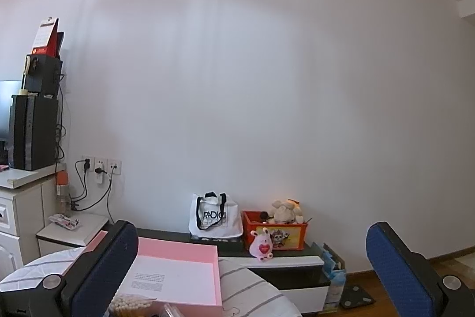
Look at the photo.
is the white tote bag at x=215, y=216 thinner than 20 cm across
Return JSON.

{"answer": false}

